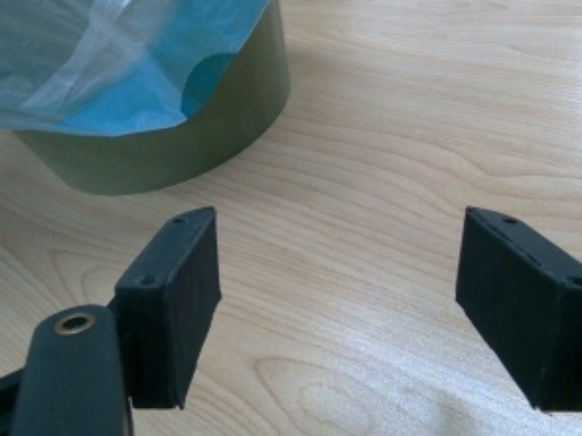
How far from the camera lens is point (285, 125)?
24.4cm

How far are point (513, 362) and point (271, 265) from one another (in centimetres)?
11.3

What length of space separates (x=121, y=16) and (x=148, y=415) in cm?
14.6

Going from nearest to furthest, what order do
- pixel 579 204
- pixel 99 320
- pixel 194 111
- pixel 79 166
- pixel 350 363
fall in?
pixel 99 320 < pixel 350 363 < pixel 579 204 < pixel 194 111 < pixel 79 166

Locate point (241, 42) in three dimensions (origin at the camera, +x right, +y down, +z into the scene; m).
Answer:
(-0.022, -0.077, 0.187)

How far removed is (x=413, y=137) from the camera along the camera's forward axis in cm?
21.5

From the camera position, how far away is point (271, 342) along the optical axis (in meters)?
0.16

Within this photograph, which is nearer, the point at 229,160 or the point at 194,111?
the point at 194,111

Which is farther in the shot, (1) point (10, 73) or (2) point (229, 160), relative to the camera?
(2) point (229, 160)

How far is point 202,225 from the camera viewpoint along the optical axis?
0.09 metres

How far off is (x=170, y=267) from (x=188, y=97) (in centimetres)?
13.5

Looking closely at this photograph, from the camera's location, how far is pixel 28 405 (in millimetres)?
51

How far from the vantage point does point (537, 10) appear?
27.0 centimetres

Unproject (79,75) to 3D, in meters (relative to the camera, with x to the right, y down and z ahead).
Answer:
(-0.086, -0.058, 0.175)

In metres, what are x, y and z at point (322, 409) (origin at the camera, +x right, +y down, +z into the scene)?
(0.010, 0.061, 0.138)

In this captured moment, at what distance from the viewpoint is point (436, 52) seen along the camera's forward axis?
26.3 centimetres

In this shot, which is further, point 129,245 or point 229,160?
point 229,160

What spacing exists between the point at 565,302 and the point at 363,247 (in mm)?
111

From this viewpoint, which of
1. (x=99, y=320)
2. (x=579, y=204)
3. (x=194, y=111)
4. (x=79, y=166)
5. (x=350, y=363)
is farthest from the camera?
(x=79, y=166)

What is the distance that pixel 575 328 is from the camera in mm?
67

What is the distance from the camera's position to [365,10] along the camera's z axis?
0.32 metres

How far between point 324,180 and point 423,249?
6.1 cm

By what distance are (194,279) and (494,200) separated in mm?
141
